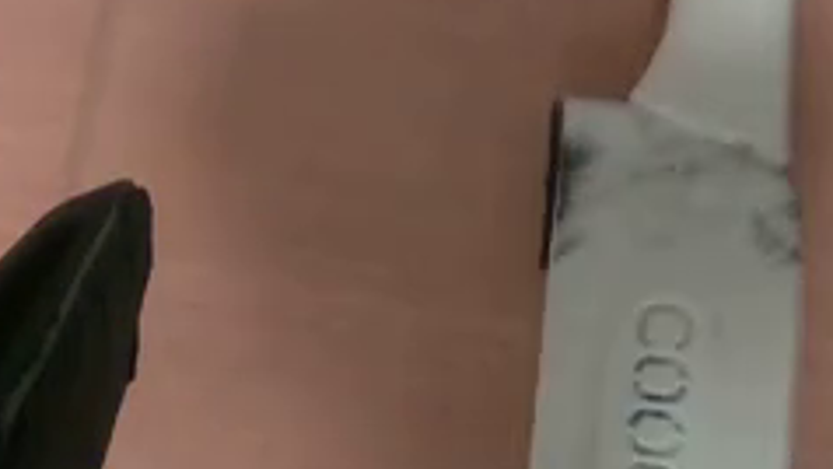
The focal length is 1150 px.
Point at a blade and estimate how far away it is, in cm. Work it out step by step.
Location: (673, 243)
Opposite edges: (554, 220), (799, 239)
Apparent span = sqrt((799 - 554)^2 + (239 - 220)^2) = 246 px
Physical span ≈ 4.5 cm
Depth = focal length * physical span / apparent span = 1150 * 4.5 / 246 = 21.0 cm
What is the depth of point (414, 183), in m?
0.231
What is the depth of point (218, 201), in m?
0.230
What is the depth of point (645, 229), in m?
0.207
